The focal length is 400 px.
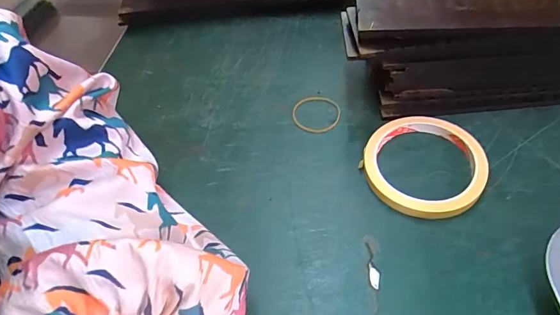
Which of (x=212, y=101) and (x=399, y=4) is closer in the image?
(x=399, y=4)

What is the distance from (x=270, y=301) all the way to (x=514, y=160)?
0.224 metres

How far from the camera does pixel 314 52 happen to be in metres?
0.433

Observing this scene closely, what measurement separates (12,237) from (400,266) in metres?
0.229

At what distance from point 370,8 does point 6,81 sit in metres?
0.252

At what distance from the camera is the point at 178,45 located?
1.485 ft

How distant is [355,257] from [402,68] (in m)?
0.162

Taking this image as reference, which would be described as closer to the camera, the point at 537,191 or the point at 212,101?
the point at 537,191

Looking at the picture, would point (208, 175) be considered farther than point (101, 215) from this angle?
Yes

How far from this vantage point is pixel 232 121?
374 millimetres

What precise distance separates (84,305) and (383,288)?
7.03 inches

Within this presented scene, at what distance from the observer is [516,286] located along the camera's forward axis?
0.258 m

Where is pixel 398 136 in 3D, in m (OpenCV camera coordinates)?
(0.103, -0.018, 0.346)

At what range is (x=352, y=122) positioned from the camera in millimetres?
360

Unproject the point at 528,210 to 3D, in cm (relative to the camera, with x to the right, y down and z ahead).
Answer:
(18.4, 3.9, 29.2)

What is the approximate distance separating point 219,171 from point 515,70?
0.867 feet

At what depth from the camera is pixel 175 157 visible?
1.164 feet

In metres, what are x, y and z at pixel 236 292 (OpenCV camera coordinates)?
(-0.023, 0.073, 0.218)

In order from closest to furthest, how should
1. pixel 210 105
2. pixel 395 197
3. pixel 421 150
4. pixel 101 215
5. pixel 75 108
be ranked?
1. pixel 101 215
2. pixel 75 108
3. pixel 395 197
4. pixel 421 150
5. pixel 210 105

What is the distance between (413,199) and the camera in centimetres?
29.3

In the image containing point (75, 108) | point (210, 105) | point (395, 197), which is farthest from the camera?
point (210, 105)

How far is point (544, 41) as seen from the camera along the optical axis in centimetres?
30.8

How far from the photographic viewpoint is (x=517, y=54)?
1.053 feet
